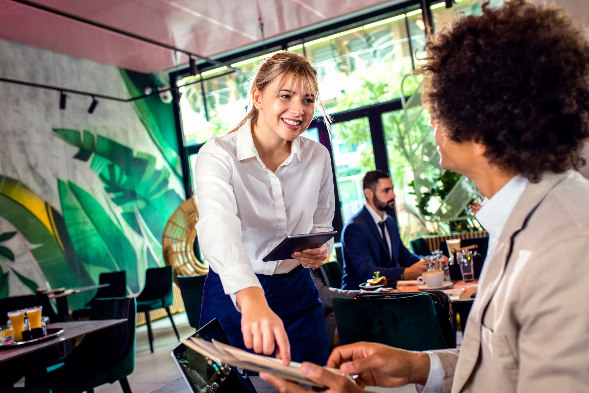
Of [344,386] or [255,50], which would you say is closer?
[344,386]

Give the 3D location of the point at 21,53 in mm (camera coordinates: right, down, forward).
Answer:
(-3512, -1843, 6219)

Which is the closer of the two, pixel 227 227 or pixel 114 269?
pixel 227 227

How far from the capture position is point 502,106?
2.60 ft

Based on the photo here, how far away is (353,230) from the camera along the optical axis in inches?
138

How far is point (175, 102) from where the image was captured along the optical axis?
8.73m

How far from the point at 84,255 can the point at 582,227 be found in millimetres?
6924

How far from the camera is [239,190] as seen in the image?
5.29 ft

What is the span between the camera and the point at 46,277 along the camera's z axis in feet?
20.1

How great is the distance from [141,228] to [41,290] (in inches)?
92.3

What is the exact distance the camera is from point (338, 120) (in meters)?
7.36

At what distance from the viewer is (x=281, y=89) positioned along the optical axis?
5.42ft

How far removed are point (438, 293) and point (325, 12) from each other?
547 cm

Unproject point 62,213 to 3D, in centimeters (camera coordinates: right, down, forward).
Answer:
(-311, 22, 647)

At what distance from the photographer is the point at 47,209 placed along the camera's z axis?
629 cm

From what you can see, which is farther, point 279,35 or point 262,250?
point 279,35

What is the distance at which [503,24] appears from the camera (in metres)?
0.82

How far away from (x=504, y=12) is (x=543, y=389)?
24.2 inches

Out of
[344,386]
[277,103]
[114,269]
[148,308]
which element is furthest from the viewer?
[114,269]

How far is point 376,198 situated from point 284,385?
300 centimetres

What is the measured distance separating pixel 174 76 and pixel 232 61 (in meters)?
1.29

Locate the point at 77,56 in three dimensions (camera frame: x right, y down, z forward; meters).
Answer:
(-3.15, -2.02, 7.00)

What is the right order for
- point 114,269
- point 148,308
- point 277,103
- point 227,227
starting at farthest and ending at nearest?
point 114,269, point 148,308, point 277,103, point 227,227
